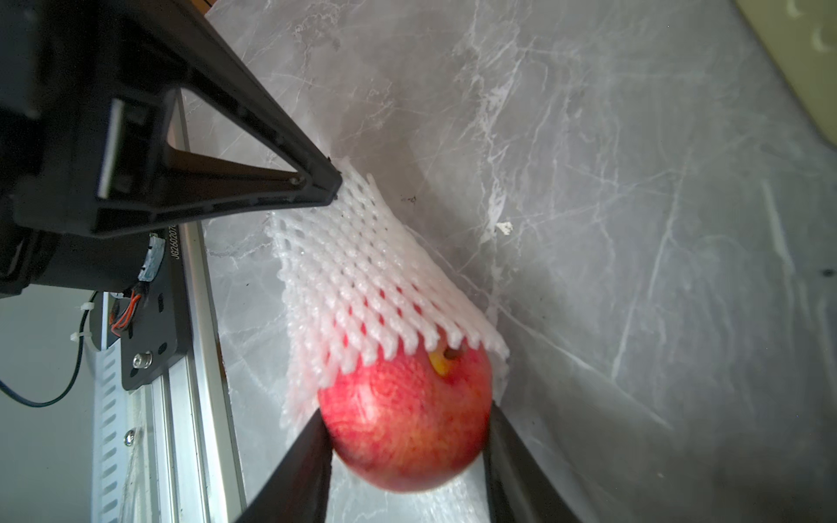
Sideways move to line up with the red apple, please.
0.1 centimetres to the left
